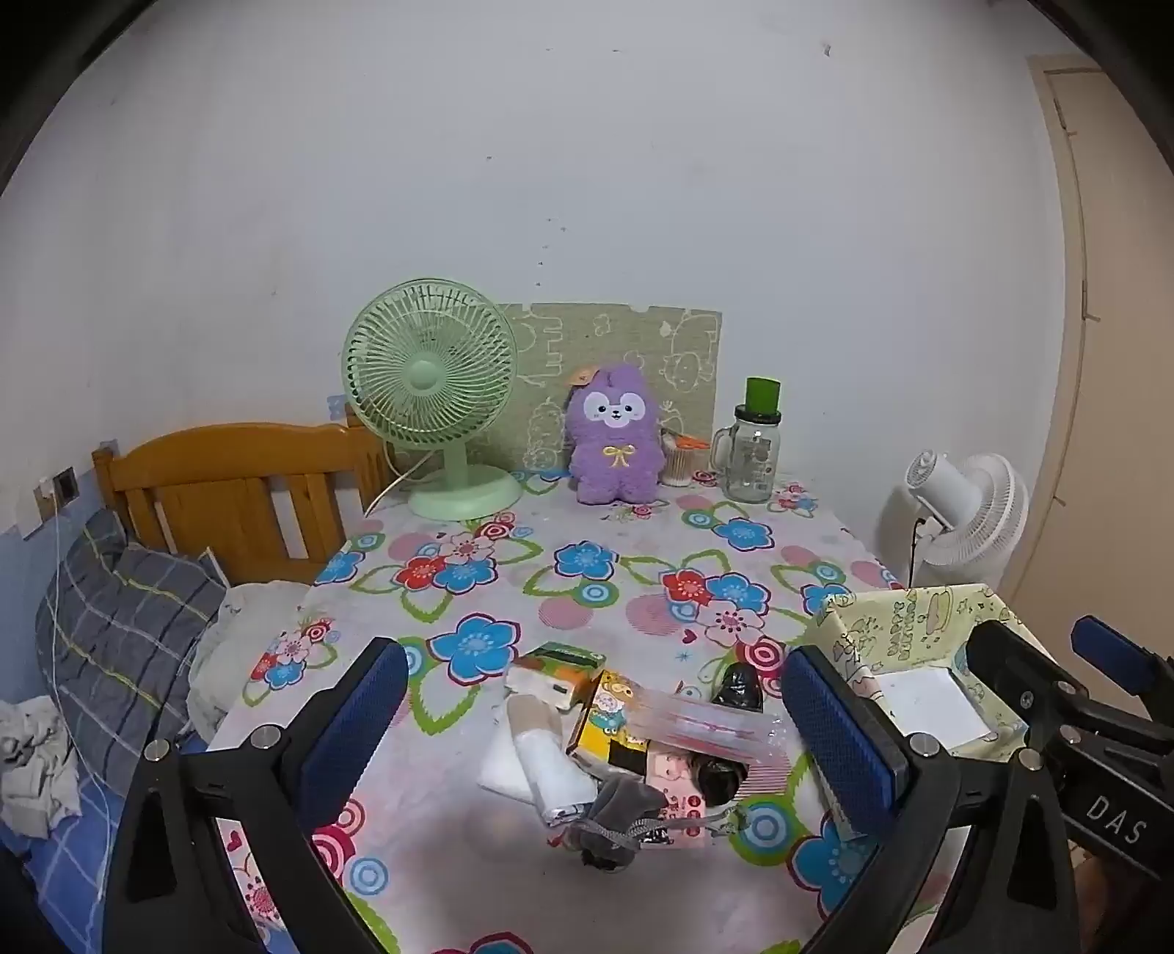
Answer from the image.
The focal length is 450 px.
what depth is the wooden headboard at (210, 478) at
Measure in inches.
Maybe 27.3in.

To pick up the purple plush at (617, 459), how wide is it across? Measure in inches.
Maybe 5.2in.

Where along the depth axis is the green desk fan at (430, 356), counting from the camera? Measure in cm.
The green desk fan at (430, 356) sits about 47.0cm away.

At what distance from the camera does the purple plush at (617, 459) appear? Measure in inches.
Looks like 25.2in.

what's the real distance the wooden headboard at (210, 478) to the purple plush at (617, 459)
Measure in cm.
Just about 83.7cm.

